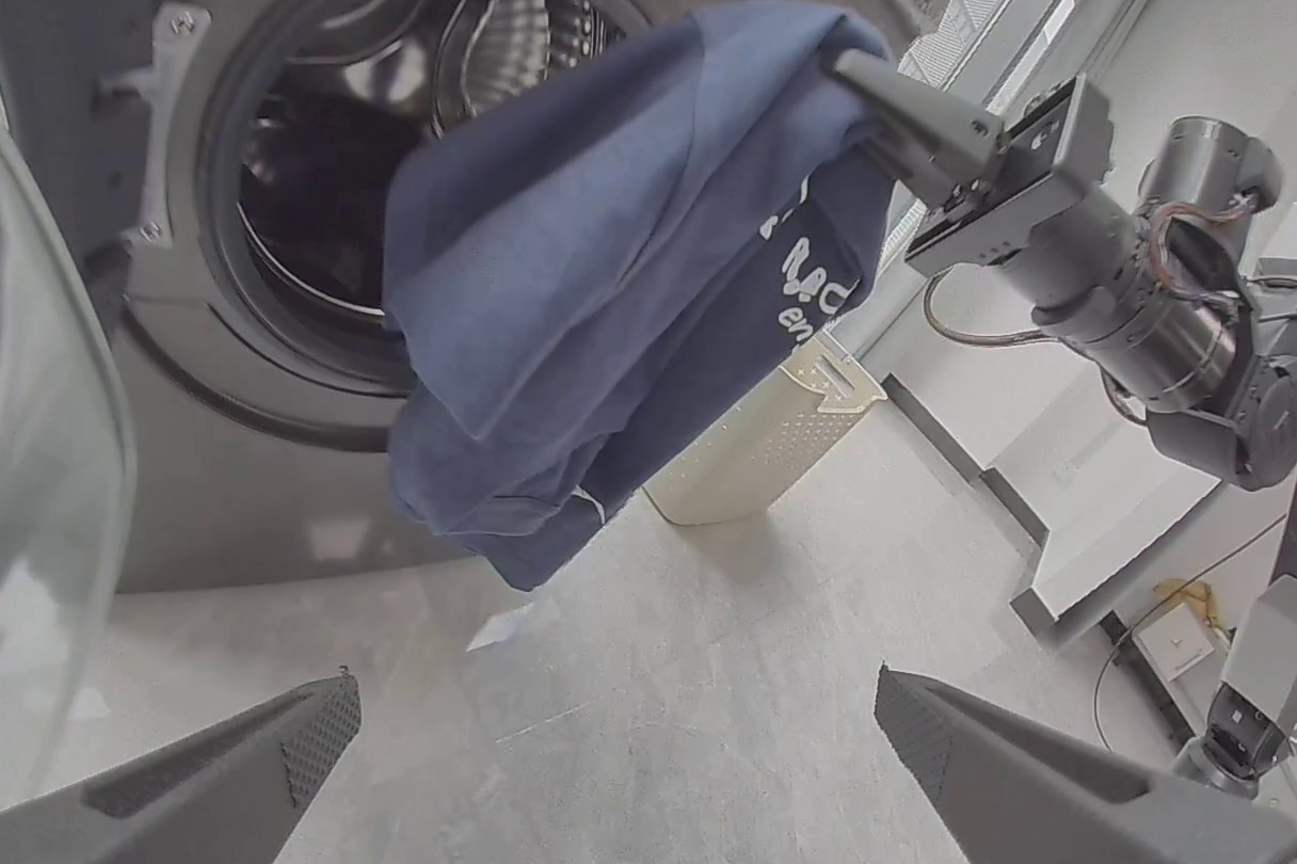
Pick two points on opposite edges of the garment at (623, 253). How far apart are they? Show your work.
Physical span ≈ 16.7 cm
Edge pixels: (496, 109), (747, 393)
Span in the image = √((747 − 496)² + (393 − 109)²) = 379 px
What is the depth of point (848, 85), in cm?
17.5
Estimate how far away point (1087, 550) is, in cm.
133.1
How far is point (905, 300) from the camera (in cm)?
203.5
